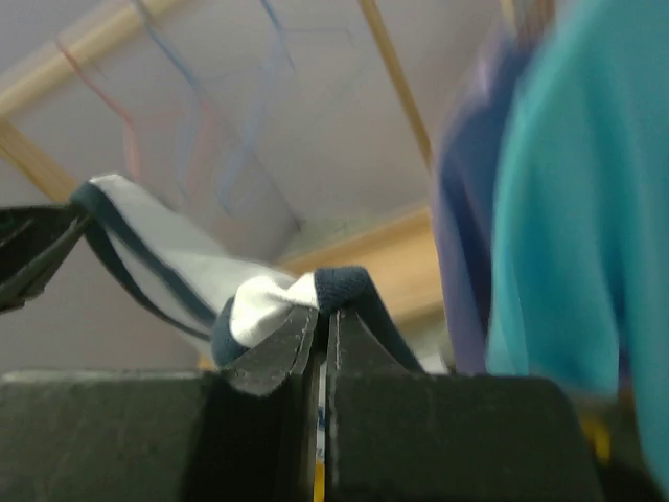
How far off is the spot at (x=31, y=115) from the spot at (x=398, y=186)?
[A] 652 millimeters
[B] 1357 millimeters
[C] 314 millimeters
A
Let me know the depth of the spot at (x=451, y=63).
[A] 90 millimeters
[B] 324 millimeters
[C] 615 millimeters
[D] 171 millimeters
C
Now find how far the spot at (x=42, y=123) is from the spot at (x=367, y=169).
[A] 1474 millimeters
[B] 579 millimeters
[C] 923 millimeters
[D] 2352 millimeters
B
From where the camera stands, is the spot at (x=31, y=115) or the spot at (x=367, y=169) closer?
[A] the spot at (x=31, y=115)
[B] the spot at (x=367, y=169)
A
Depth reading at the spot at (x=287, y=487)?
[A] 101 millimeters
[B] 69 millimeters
B
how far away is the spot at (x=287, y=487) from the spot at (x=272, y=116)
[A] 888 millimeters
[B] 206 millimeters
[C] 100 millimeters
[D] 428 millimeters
A
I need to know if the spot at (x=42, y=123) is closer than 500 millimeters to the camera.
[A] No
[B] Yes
A
